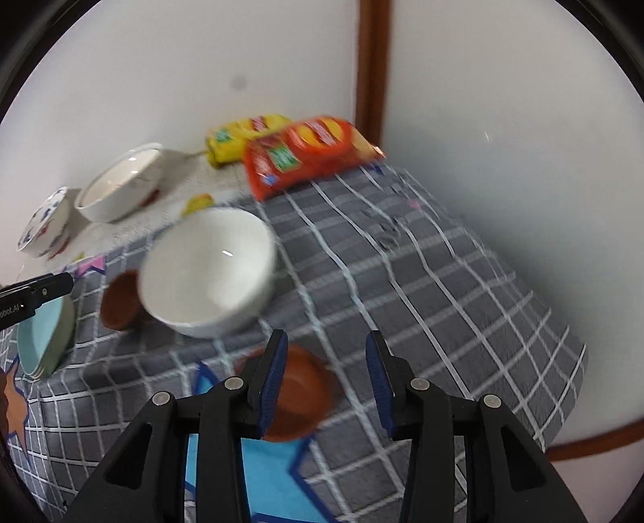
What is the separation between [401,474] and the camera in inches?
5.29

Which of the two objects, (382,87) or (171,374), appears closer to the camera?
(171,374)

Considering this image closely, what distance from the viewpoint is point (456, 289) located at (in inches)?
9.08

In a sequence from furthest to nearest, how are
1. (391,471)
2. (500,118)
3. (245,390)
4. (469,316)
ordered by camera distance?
(500,118), (469,316), (391,471), (245,390)

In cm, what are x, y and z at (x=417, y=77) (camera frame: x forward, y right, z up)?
(34.5, 17.5, 38.2)

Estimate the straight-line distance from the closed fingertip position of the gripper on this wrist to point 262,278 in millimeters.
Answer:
73

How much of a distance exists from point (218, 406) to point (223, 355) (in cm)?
14.4

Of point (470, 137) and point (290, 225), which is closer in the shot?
point (290, 225)

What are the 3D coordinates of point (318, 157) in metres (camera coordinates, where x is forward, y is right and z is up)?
(0.311, -0.012, 0.158)

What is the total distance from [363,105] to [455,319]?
1.712ft

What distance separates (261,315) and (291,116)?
1.565 ft

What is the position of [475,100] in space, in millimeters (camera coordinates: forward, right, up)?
(269, 234, 275)

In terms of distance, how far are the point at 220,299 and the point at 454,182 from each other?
42.8cm

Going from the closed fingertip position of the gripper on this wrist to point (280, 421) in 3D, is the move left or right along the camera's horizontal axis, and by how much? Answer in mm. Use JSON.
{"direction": "left", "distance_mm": 34}

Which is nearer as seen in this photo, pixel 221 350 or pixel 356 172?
pixel 221 350

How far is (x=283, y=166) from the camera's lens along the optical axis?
298 millimetres

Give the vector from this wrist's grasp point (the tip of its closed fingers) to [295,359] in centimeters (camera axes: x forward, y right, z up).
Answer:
(4.4, -2.5, -2.6)

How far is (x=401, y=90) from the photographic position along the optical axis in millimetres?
404

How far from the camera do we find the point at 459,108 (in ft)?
1.00

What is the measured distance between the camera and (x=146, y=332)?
198mm

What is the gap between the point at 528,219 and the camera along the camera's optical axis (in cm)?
27.6

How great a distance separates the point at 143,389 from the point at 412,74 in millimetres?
633

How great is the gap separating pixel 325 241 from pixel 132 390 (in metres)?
0.26

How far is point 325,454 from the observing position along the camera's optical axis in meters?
0.15

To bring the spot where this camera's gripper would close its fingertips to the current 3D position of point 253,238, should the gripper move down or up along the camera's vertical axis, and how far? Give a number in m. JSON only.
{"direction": "up", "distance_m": 0.068}

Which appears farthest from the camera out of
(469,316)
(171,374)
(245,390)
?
(469,316)

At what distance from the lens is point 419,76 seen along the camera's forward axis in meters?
0.34
